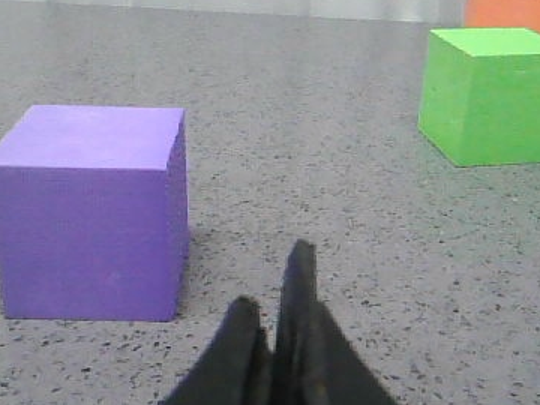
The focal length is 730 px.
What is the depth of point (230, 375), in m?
0.094
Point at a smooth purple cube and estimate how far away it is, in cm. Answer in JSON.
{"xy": [92, 212], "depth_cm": 24.4}
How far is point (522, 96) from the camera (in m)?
0.389
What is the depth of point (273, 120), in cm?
46.0
